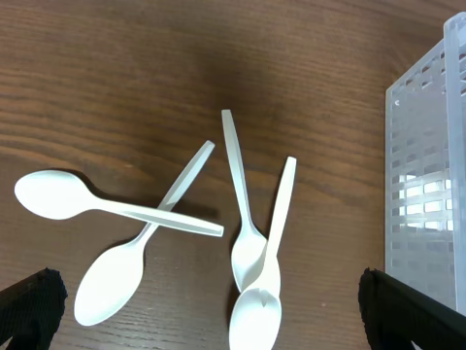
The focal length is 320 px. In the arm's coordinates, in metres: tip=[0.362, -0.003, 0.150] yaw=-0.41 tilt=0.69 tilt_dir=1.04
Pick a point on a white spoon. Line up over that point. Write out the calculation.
White spoon: at (112, 278)
Going straight down, the gripper lands at: (186, 263)
Offset right in the picture ≈ -0.055 m
Offset up in the picture ≈ -0.011 m
Picture right, in the arm's axes = (cos(yaw), sin(yaw)) = (cos(-0.41), sin(-0.41)) = (0.917, -0.399)
Picture up, in the arm's axes = (-sin(yaw), cos(yaw)) = (0.399, 0.917)
Move = offset right · picture right + offset up · picture up = -0.055 · (0.917, -0.399) + (-0.011) · (0.399, 0.917) = (-0.055, 0.012) m
Target = tip + move = (0.362, -0.003) + (-0.055, 0.012) = (0.307, 0.009) m
Distance to move = √((-0.055)² + 0.012²) = 0.056 m
Already lined up (within 0.02 m)? 0.056 ≥ 0.02, so no
